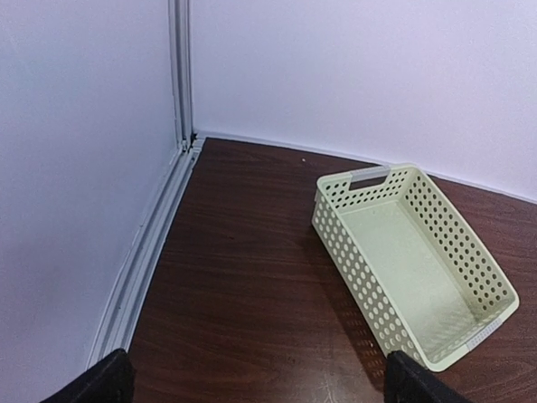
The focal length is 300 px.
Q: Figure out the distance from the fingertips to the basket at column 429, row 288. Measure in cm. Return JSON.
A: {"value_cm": 41.2}
